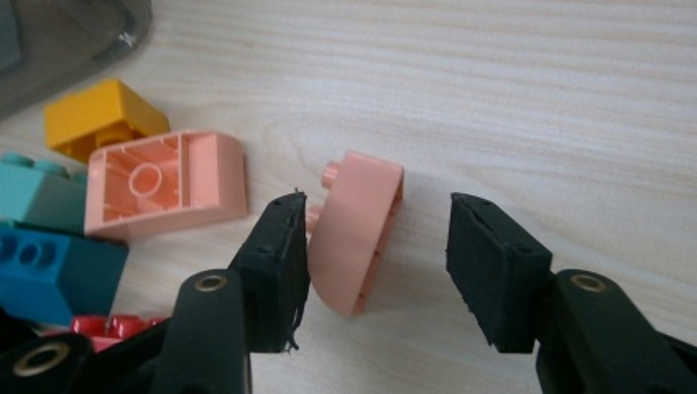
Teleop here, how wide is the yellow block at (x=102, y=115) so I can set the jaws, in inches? ~0.9 inches.
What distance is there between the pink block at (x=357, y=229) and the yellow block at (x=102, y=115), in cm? ~10.7 centimeters.
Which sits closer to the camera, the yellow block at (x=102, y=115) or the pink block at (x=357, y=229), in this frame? The pink block.
